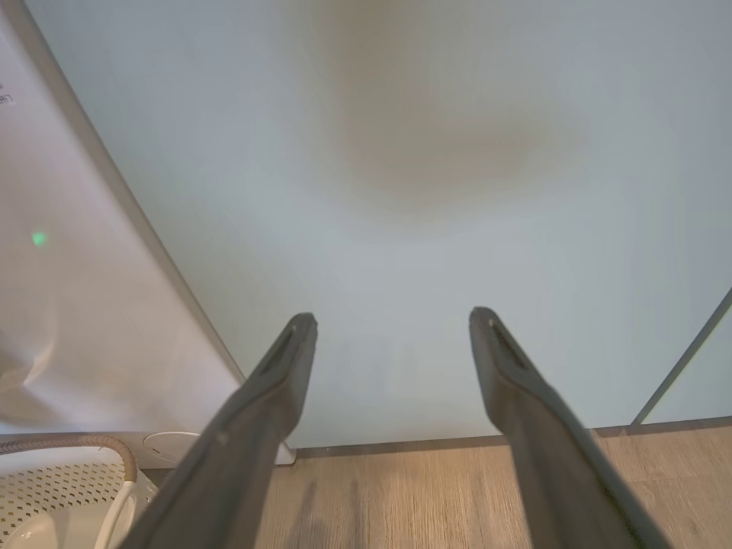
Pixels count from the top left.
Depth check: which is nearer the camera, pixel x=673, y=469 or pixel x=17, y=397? pixel x=17, y=397
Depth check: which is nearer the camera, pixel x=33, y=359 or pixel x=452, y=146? pixel x=452, y=146
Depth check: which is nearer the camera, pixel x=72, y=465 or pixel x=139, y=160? pixel x=139, y=160
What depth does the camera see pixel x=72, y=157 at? 20.4 cm
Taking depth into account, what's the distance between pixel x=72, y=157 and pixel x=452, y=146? 20.1 cm
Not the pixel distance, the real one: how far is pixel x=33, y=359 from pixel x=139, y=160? 26.8 cm
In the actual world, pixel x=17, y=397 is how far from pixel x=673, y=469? 76.5 cm
